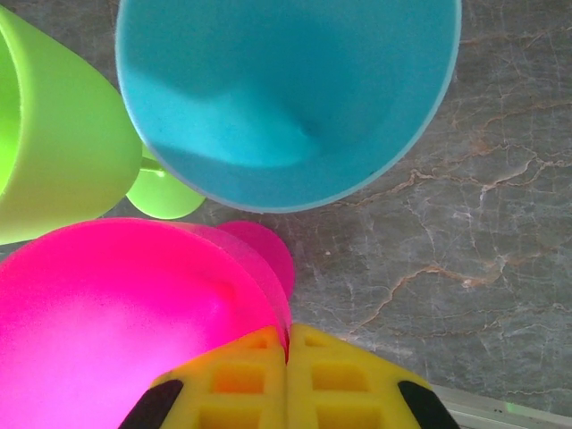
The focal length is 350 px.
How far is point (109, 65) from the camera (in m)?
0.261
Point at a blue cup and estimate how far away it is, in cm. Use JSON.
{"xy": [277, 105], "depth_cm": 17.4}
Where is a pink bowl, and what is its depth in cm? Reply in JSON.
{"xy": [110, 301], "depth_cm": 11.9}
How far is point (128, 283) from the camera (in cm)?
12.0
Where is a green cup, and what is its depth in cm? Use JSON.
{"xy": [72, 160], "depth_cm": 11.0}
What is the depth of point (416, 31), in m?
0.095
